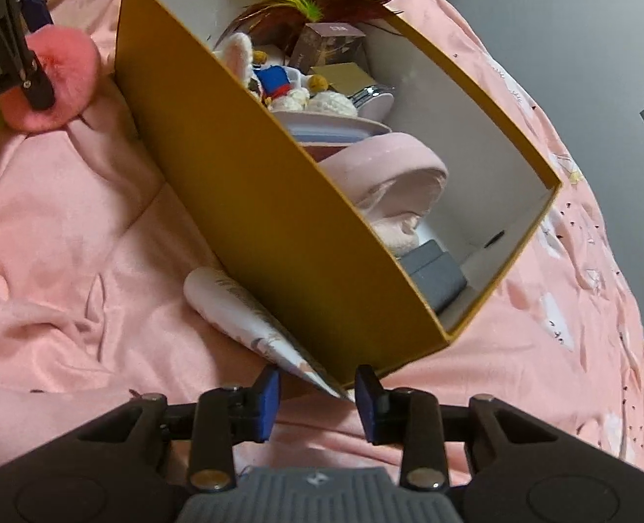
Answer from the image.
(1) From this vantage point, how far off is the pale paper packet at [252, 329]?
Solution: Roughly 16.2 centimeters from the viewpoint.
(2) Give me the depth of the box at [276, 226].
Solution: Somewhere near 16.4 centimeters.
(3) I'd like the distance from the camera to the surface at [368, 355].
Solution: 15.8 centimeters, roughly.
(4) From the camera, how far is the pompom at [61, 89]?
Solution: The camera is 17.3 centimeters from the pompom at [61, 89].
